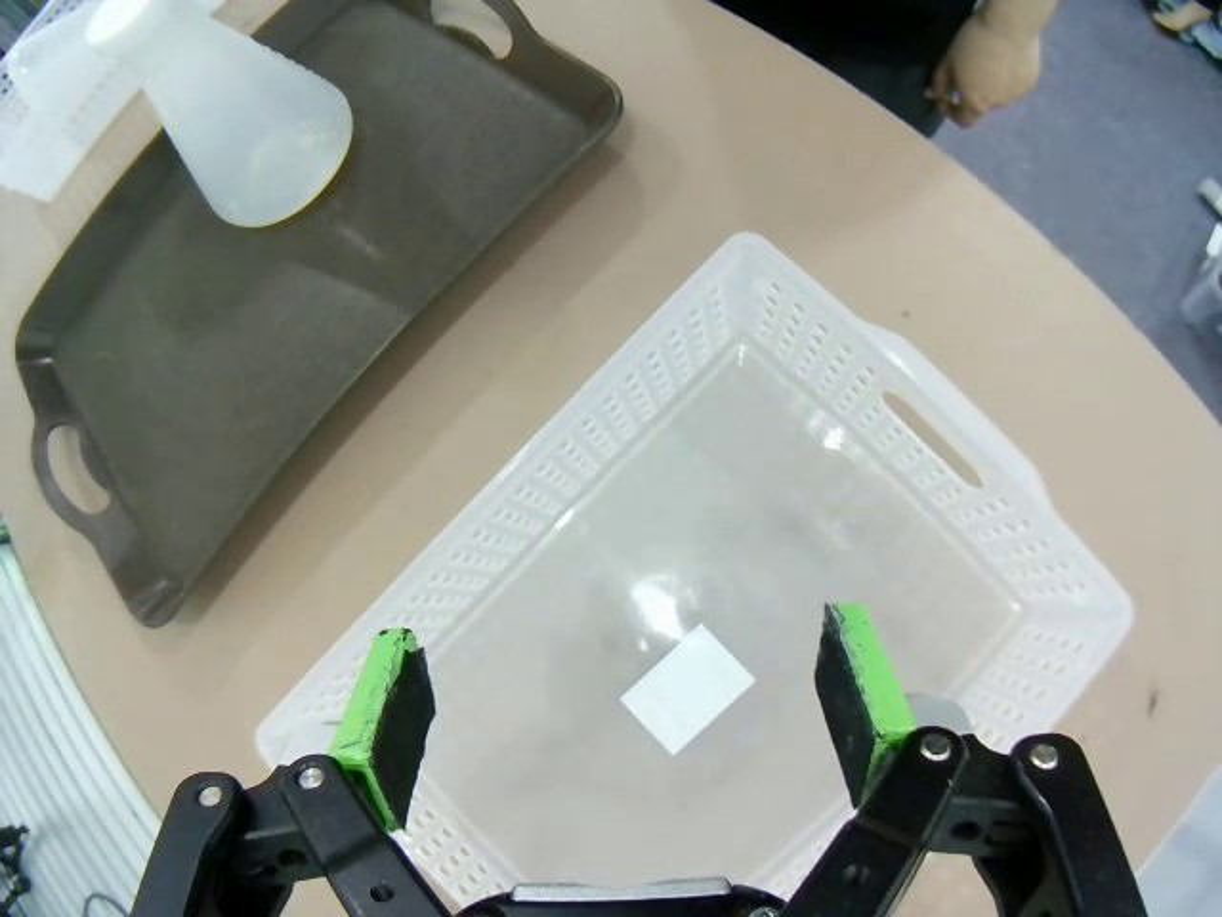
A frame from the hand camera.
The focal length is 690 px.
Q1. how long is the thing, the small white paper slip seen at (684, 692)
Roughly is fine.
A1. ~51 millimeters

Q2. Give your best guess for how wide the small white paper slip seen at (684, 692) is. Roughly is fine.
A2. ~35 millimeters

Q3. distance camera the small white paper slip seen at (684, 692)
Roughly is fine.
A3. ~300 millimeters

